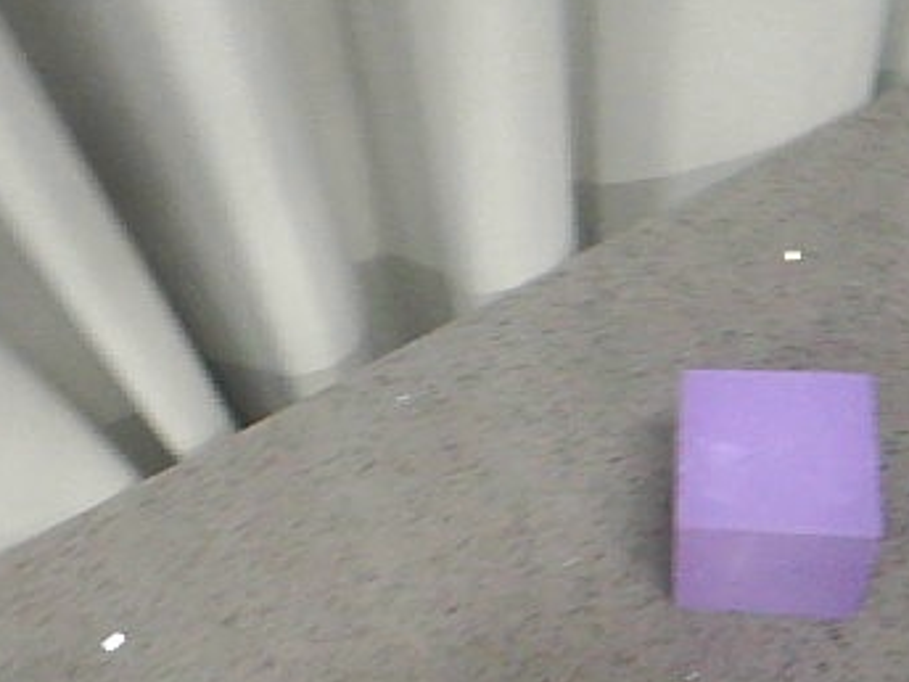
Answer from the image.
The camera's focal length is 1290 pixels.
1. Horizontal centring check: should the purple cube at pixel (x=775, y=500) move left or right, with the camera held still? Format: JSON
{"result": "left"}
2. Hey, can you tell me if the purple cube at pixel (x=775, y=500) is wider than 0.086 m? Format: JSON
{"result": false}
